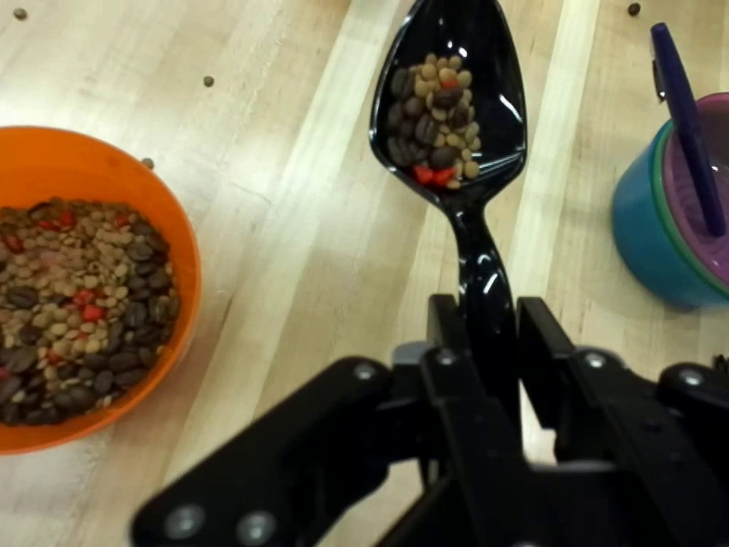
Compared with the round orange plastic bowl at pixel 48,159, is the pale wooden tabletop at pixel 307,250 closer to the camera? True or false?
False
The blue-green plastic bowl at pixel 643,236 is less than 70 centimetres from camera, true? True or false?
True
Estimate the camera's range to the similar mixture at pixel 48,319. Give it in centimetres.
23.0 centimetres
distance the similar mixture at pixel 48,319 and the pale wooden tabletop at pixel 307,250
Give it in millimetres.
115 millimetres
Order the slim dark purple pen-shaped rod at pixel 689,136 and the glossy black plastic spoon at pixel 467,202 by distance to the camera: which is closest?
The glossy black plastic spoon
